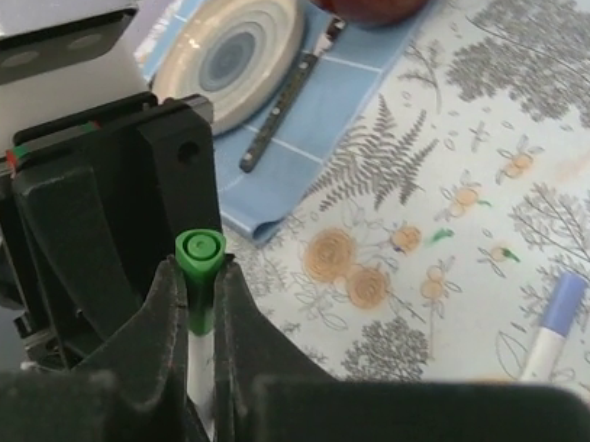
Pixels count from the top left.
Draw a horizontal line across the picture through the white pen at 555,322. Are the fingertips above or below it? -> above
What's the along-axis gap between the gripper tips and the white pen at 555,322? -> roughly 5.0 centimeters
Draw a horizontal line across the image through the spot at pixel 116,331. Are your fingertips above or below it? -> above
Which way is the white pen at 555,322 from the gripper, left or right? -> right
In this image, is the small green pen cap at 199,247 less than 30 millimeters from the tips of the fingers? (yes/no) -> yes
